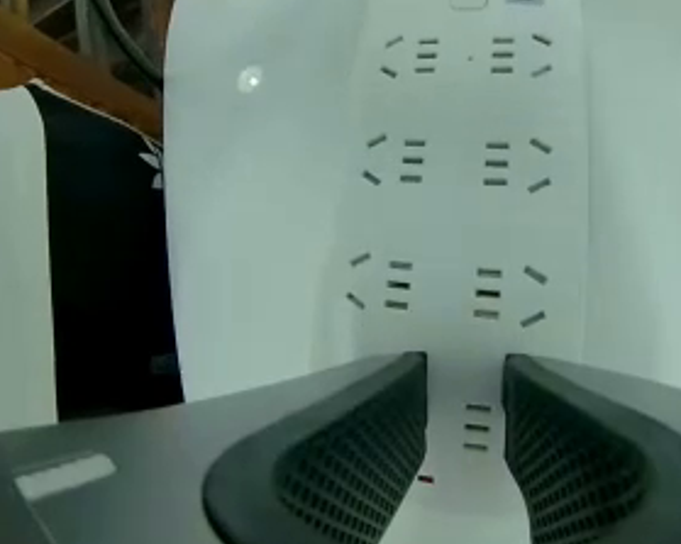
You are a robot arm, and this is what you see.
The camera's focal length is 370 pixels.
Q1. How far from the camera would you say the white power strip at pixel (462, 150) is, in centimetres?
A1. 11.7 centimetres.

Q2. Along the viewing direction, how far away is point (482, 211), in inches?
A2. 4.5 inches.

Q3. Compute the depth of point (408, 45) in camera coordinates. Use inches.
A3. 4.8 inches.

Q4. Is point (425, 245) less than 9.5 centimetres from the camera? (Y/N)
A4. N.

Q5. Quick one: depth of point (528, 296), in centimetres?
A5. 11.1 centimetres.

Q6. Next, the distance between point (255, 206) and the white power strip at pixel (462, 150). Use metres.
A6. 0.101 metres.

